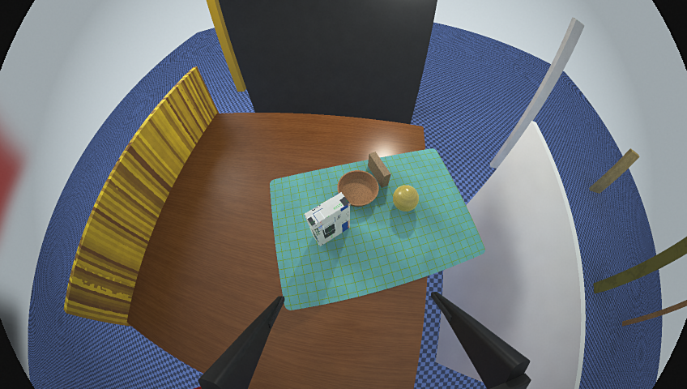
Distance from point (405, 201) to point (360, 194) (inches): 4 in
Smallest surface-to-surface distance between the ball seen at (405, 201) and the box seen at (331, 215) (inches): 4 in
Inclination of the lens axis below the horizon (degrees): 60°
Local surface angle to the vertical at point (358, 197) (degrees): 90°
